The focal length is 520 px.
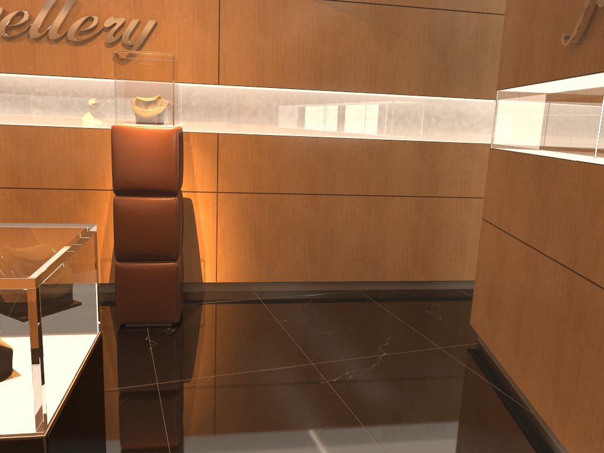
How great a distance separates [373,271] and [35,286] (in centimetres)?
408

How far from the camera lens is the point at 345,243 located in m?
4.90

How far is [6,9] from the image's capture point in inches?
160

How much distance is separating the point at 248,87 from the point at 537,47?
2331 millimetres

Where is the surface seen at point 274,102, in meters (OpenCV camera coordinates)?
(-0.24, -1.08, 4.54)

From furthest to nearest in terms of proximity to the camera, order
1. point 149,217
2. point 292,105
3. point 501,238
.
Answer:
point 292,105, point 149,217, point 501,238

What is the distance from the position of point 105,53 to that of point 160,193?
1.39 meters

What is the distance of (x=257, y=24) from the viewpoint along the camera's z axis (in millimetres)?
4388

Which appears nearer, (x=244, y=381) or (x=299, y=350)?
(x=244, y=381)

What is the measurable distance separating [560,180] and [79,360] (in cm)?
236

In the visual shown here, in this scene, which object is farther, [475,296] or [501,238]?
[475,296]

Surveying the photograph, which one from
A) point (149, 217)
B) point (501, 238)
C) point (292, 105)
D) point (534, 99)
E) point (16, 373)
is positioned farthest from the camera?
point (292, 105)

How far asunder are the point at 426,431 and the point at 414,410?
0.20 m

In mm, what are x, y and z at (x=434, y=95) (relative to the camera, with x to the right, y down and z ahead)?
(1203, -1187, 4751)

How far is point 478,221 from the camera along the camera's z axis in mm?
5073

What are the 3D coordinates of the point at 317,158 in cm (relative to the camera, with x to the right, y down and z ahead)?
(14, -61, 470)

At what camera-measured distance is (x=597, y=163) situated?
7.67 ft

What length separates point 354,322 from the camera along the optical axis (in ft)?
13.9

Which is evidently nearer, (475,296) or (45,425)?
(45,425)

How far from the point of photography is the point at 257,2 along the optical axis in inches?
171

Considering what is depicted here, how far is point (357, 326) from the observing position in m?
4.16

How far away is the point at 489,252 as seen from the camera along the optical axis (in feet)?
12.1

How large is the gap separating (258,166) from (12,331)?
3.58 meters
